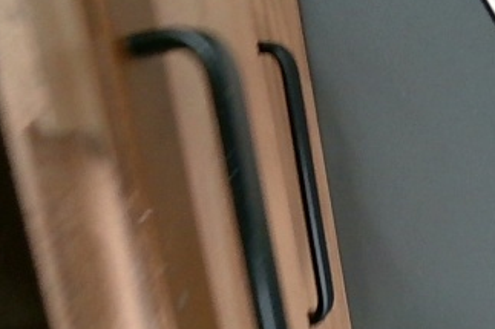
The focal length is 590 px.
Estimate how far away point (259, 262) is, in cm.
19.2
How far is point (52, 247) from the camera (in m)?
0.160
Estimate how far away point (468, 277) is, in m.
0.455
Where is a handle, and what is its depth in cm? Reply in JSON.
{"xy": [268, 48], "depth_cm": 34.5}
